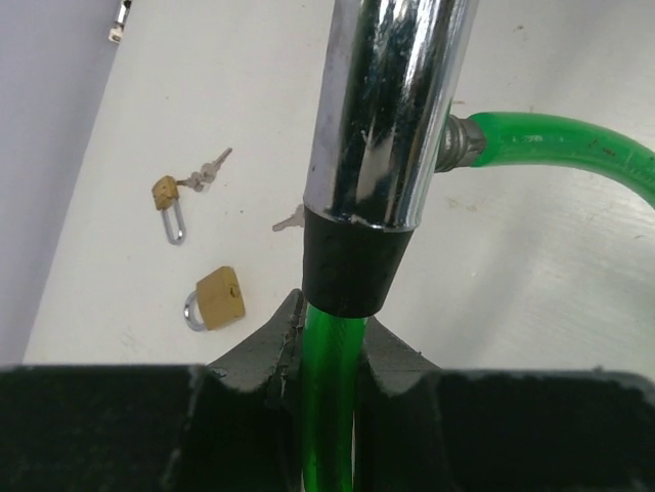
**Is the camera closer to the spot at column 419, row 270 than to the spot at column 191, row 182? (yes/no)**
Yes.

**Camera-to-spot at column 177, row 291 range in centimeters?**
41.1

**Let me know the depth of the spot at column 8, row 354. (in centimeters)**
61.4

